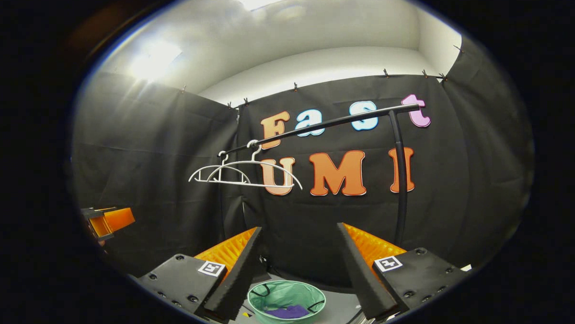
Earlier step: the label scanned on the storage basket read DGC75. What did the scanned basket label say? It said DGC75.
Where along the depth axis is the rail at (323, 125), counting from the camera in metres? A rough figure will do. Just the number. 0.4
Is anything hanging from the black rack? Yes, pale clothes hangers are hanging from it.
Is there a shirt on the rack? No, there is no shirt on the rack.
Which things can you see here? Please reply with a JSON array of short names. ["black clothes rack", "white hangers", "green basket", "colourful letters", "black curtain", "orange and black gripper fingers", "ceiling light"]
